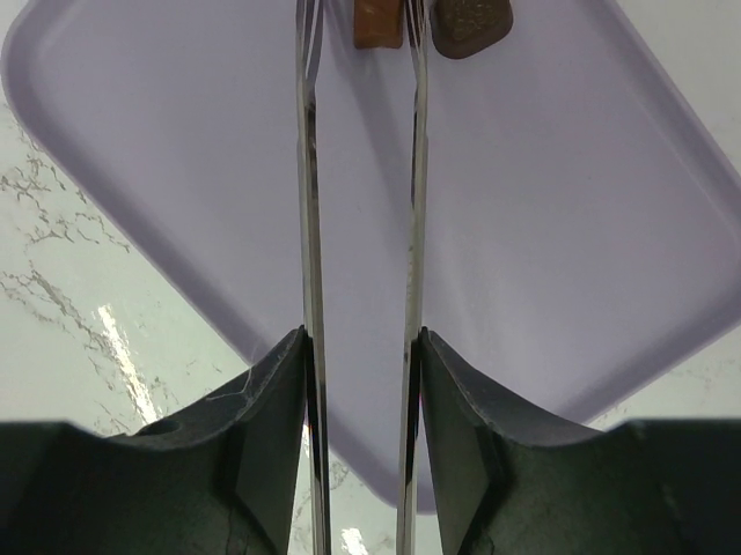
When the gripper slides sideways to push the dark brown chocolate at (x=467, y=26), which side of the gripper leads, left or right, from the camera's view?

right

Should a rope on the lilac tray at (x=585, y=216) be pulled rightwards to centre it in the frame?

no

